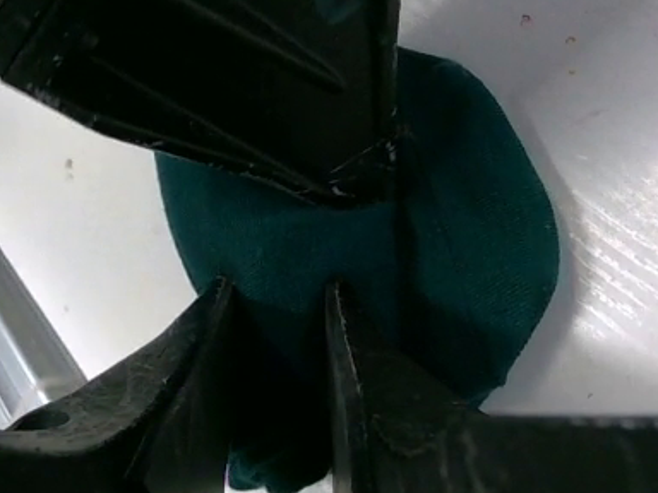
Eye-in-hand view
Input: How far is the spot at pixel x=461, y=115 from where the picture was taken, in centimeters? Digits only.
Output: 14.8
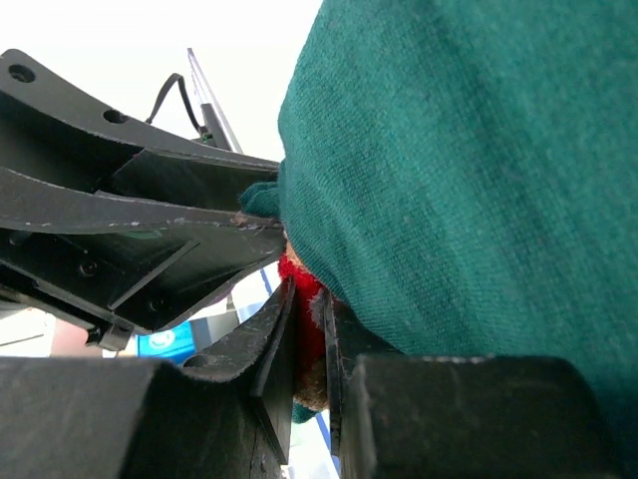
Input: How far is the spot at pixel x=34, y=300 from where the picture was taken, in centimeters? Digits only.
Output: 14.8
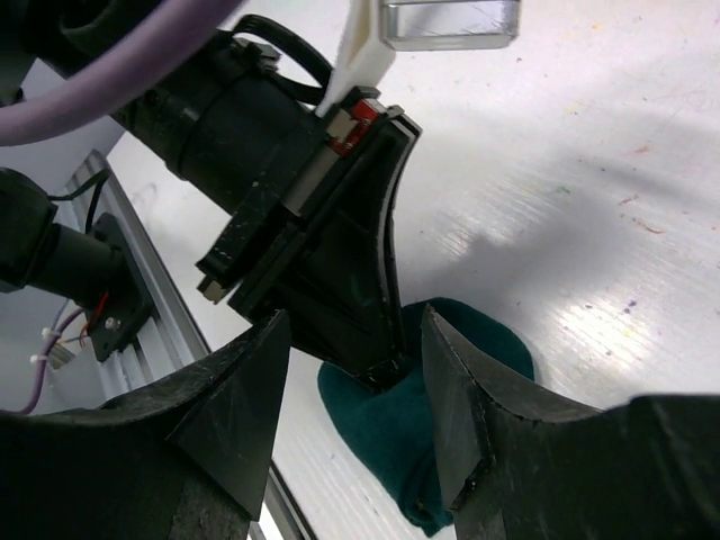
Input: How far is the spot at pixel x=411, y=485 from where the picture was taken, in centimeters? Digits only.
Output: 16.3
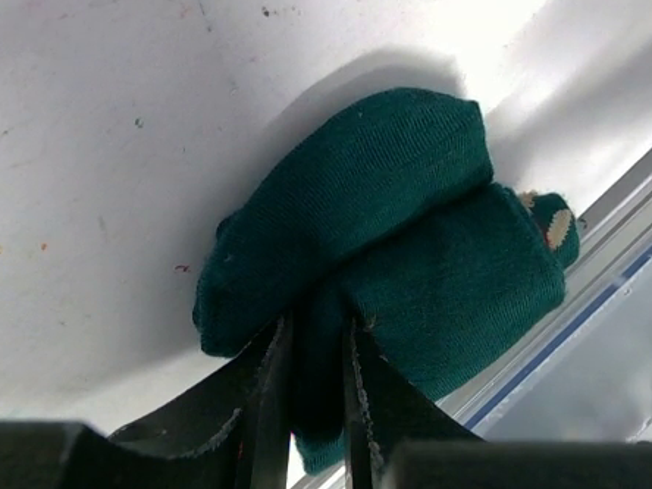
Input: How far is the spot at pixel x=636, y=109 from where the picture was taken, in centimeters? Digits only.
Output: 19.7
